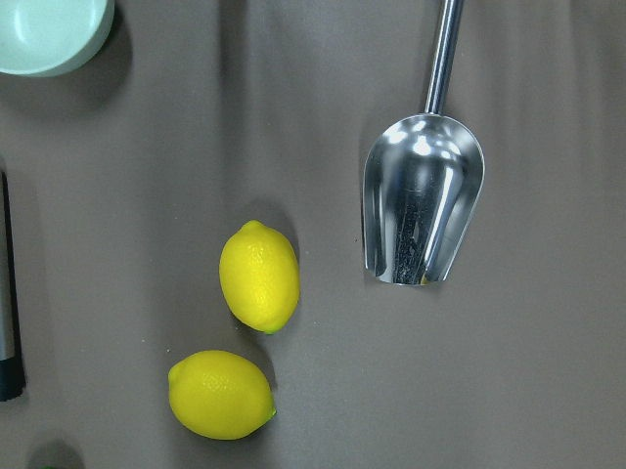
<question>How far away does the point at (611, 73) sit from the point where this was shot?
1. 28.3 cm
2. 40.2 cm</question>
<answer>2.</answer>
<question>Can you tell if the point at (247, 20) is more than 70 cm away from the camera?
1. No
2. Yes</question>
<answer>1.</answer>
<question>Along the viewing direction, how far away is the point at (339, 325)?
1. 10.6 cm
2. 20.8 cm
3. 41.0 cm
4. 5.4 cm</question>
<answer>3.</answer>
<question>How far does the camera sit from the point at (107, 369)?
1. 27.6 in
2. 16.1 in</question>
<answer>2.</answer>
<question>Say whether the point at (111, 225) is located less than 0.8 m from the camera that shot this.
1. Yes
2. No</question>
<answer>1.</answer>
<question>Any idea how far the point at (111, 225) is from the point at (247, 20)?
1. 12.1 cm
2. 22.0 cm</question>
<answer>2.</answer>
